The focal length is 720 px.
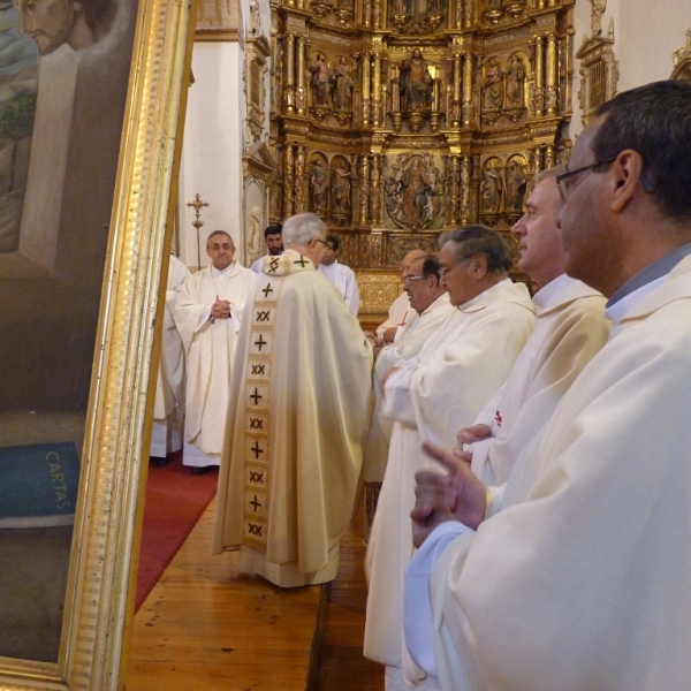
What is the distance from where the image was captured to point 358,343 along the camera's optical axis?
3.94 m

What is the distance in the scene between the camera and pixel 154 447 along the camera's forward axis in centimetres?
647

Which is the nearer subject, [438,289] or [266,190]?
[438,289]

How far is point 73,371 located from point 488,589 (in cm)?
111

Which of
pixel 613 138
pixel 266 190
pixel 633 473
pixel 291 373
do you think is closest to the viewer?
pixel 633 473

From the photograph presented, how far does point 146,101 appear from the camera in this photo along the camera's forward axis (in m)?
1.68

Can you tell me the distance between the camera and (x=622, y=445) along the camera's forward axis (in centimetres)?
98

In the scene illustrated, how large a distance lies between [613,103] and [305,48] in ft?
45.1

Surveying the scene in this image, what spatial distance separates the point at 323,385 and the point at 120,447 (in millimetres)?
2275

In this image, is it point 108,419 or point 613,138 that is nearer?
point 613,138

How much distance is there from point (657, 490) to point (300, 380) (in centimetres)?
283

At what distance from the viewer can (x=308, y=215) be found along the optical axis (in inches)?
156

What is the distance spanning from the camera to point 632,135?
1.22 meters

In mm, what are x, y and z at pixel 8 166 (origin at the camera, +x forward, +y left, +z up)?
(1809, 850, 452)

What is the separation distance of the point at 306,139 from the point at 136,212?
42.5ft

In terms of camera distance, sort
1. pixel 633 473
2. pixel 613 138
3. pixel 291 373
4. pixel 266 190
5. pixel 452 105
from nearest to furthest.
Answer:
pixel 633 473 < pixel 613 138 < pixel 291 373 < pixel 266 190 < pixel 452 105

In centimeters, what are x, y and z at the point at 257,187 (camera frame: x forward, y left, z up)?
(1152, 141, 254)

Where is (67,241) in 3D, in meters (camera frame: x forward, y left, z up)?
(1.75, 0.68, 0.25)

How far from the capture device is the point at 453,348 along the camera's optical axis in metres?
2.85

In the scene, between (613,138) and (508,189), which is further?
(508,189)

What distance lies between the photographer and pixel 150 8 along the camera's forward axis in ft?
5.62

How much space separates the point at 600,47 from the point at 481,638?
12696 mm

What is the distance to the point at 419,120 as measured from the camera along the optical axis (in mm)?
14883
